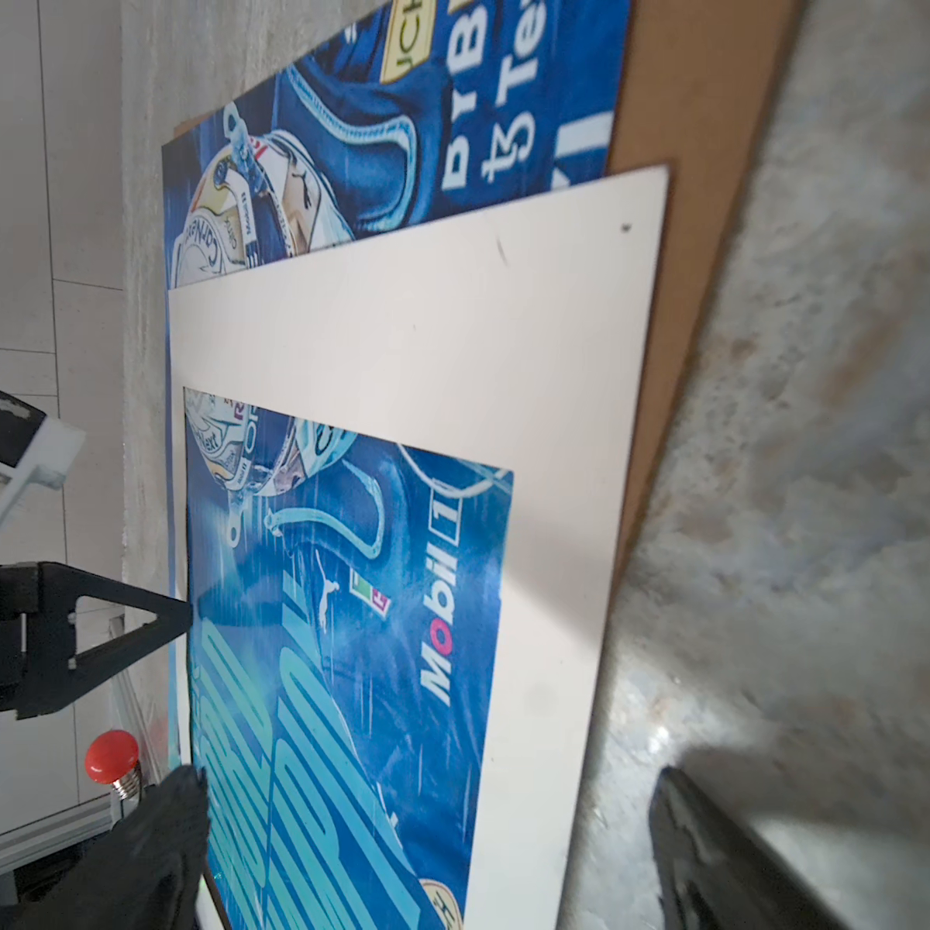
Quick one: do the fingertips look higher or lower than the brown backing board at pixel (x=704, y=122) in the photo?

lower

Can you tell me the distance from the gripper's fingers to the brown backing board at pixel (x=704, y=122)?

roughly 11.4 cm

